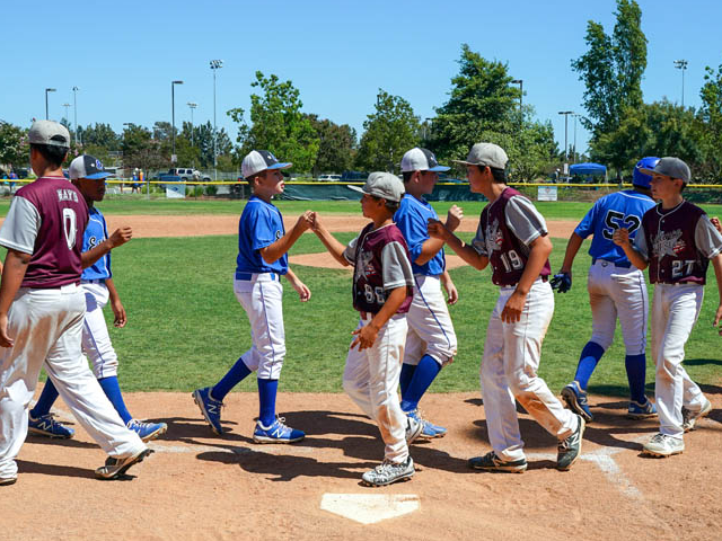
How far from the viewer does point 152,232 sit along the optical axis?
24.9m

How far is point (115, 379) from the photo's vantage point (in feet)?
18.7

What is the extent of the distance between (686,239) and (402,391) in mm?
2322

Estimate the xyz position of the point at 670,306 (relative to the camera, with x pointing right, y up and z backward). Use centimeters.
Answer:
(218, -25, -570)

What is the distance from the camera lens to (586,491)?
5034 millimetres

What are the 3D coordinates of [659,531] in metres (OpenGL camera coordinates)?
(1.62, -1.42, -4.45)

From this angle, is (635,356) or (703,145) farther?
(703,145)

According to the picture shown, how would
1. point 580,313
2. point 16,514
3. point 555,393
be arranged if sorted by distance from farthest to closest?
1. point 580,313
2. point 555,393
3. point 16,514

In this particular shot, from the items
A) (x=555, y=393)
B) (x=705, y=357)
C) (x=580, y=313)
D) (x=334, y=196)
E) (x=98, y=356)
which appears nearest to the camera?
(x=98, y=356)

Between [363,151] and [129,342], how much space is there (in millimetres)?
57584

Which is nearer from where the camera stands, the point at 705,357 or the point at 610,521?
the point at 610,521

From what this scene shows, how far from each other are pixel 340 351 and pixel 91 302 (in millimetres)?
3791

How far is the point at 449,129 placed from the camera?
58.2 metres

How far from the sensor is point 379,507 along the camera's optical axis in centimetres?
469

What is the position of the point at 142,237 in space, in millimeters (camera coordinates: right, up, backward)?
(-6436, 986, -23505)

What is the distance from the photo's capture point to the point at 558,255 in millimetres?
19201

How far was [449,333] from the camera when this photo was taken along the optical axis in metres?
5.91

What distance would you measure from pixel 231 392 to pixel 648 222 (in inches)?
156

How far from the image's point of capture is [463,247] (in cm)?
528

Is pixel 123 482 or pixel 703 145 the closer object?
pixel 123 482

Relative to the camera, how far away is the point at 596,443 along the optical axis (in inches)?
238

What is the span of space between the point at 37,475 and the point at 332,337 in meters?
5.00

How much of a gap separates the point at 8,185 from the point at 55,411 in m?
44.4
